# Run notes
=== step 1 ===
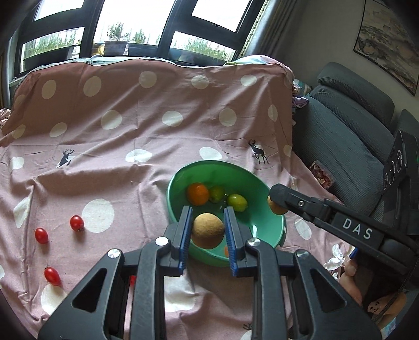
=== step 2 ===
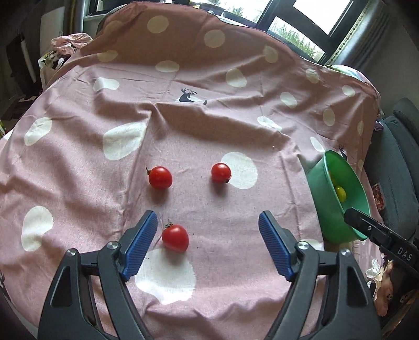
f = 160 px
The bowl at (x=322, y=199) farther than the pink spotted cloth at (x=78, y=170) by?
6.5 cm
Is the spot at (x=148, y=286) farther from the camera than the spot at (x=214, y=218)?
no
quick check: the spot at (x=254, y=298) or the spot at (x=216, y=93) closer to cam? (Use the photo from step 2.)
the spot at (x=254, y=298)
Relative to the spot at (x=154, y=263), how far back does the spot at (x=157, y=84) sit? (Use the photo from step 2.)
16.6 cm
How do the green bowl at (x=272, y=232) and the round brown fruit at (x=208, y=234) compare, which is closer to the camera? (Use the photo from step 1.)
the round brown fruit
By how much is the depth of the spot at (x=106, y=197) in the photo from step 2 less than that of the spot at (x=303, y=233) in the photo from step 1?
21.6 cm
